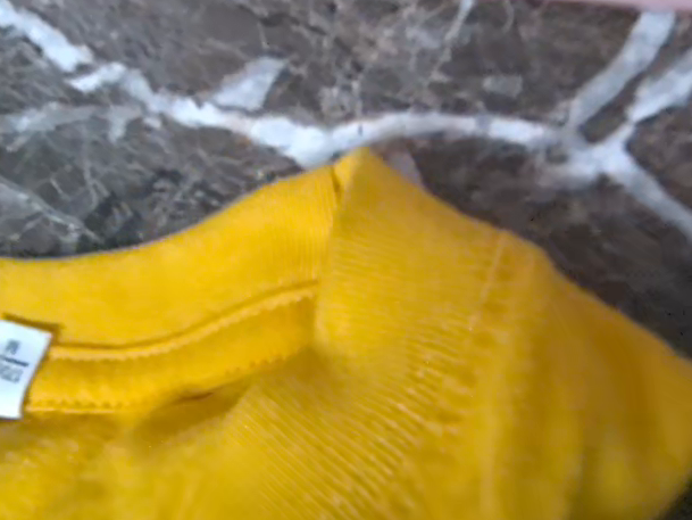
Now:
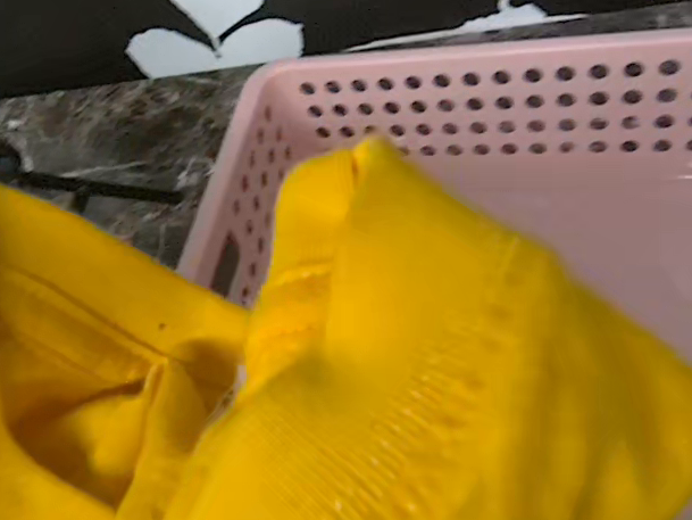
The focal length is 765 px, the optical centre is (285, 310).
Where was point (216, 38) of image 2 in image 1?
out of view
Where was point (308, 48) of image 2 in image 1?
out of view
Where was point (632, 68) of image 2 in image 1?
out of view
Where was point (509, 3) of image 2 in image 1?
out of view
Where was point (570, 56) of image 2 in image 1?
out of view
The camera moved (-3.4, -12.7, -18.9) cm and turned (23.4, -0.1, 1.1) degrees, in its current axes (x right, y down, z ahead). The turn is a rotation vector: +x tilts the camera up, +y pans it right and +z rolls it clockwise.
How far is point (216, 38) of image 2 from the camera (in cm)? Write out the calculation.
Match in image 1: out of view, so can't triangulate
Estimated depth ~ 54.8 cm
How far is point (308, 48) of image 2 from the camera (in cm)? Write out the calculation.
Match in image 1: out of view, so can't triangulate
Estimated depth ~ 53.9 cm
